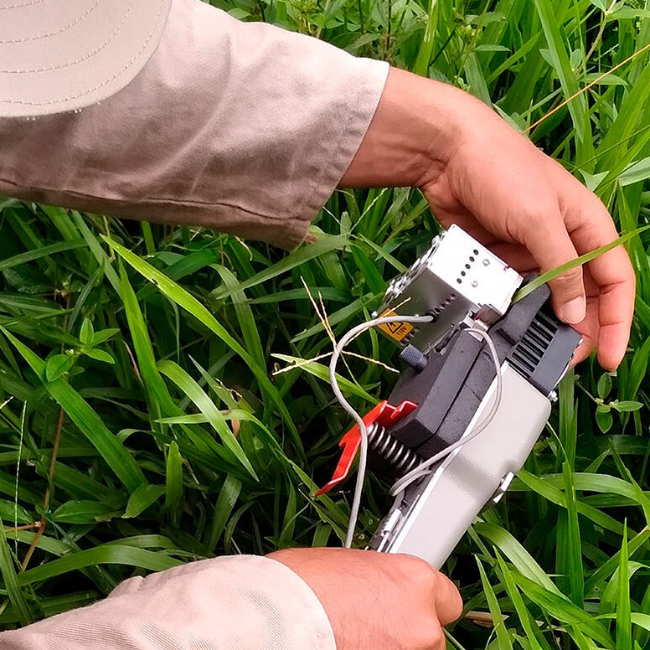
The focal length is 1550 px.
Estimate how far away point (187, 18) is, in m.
0.862
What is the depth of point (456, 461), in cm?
79.9
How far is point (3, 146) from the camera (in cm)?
83.9
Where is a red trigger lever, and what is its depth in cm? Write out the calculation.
Pixel: (353, 437)
Endpoints: (316, 495), (405, 400)
Size in pixels = sqrt((405 - 316)^2 + (495 - 400)^2) = 130 px
Physical size: about 6.7 cm
Depth = focal length * physical size / size in pixels = 1550 * 6.7 / 130 = 79.9 cm
